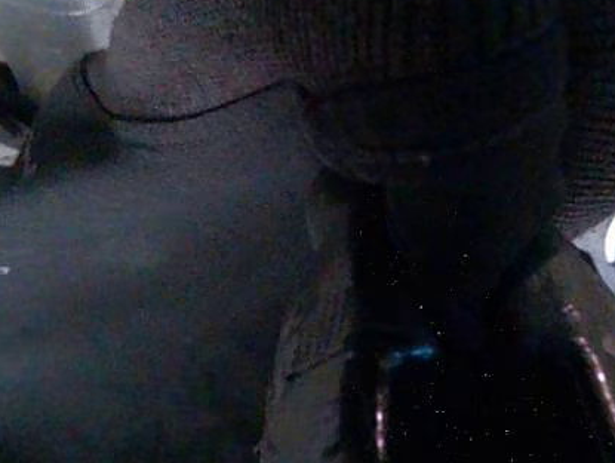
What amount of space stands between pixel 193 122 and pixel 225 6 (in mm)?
36

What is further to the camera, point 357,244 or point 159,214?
point 159,214

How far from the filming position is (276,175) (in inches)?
4.17

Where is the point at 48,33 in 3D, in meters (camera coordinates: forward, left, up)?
(0.298, 0.129, 0.099)

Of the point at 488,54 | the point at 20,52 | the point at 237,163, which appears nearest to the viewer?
the point at 488,54

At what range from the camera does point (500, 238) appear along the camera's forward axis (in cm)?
6.3

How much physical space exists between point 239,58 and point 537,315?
53 mm

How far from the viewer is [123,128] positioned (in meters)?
0.124

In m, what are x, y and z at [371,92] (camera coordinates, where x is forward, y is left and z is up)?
(0.059, -0.007, 0.014)

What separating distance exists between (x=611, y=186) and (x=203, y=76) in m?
0.064

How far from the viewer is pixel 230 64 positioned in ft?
0.286

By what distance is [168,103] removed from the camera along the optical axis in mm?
110

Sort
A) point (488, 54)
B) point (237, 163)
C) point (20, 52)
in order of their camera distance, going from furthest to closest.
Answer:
point (20, 52) → point (237, 163) → point (488, 54)

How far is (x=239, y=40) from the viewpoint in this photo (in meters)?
0.079

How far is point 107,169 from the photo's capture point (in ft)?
0.450

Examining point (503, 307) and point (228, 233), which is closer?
point (503, 307)

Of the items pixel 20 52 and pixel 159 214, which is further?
pixel 20 52

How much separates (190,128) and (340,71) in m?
0.055

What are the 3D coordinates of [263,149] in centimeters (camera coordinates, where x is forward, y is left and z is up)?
(10.1, 0.8, 1.4)

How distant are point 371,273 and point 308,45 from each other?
0.026 meters

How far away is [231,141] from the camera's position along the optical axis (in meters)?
0.105

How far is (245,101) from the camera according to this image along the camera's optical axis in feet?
0.304
